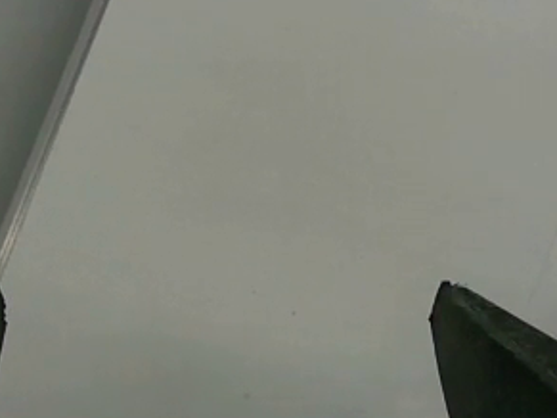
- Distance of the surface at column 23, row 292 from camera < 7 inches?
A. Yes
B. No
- B
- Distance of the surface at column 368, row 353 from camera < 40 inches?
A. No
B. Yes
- B
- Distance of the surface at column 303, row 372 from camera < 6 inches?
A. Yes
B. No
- B
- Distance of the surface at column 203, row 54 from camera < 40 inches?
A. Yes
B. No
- A
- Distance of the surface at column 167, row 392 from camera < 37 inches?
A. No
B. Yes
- B
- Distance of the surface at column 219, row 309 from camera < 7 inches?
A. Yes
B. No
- B
